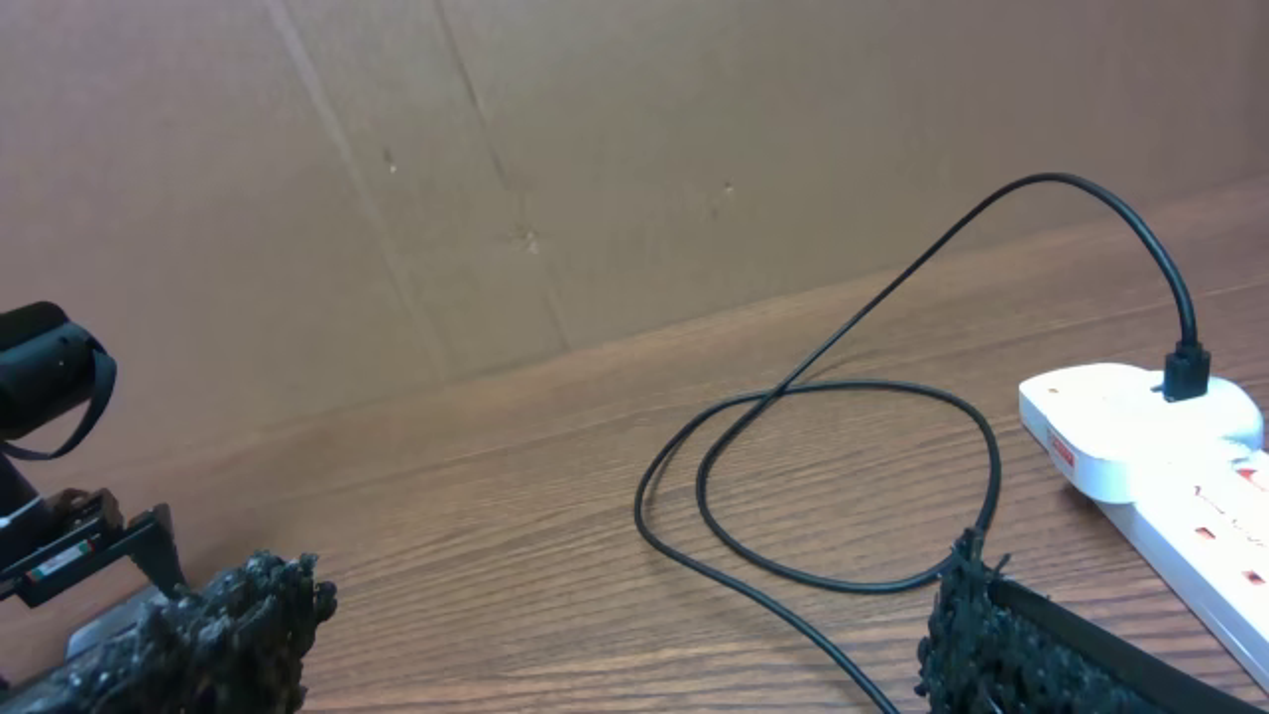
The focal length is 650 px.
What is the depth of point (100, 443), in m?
0.772
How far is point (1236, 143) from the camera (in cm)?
52.9
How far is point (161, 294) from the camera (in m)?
0.677
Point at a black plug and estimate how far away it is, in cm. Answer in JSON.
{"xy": [1186, 367], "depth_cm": 25.9}
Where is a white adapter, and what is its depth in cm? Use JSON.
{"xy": [1160, 457], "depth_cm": 25.9}
